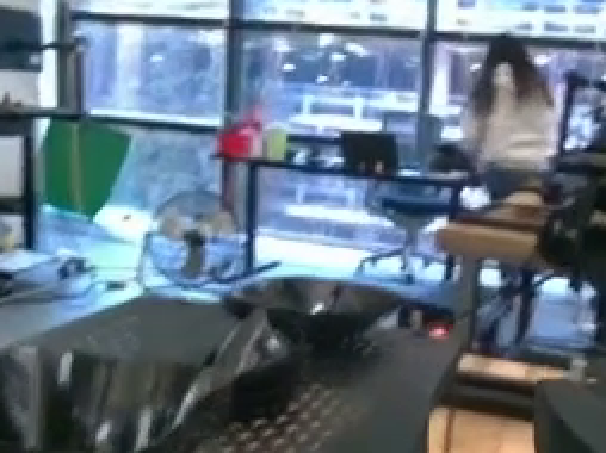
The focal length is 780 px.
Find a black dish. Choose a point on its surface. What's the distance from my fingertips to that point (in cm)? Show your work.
Where the fingertips would meet: at (486, 419), depth ≈ 11.0 cm
Black dish: at (323, 311), depth ≈ 44.6 cm
Forward = object depth - fingertip depth = 44.6 - 11.0 = 33.6 cm
Right of the fingertips ≈ -6.3 cm
Down from the fingertips ≈ -0.4 cm
Distance = sqrt(forward^2 + right^2 + down^2) = sqrt(33.6^2 + (-6.3)^2 + (-0.4)^2) = 34.2 cm
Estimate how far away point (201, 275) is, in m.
4.473
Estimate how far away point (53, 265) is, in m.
4.354
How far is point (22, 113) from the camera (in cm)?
400.5
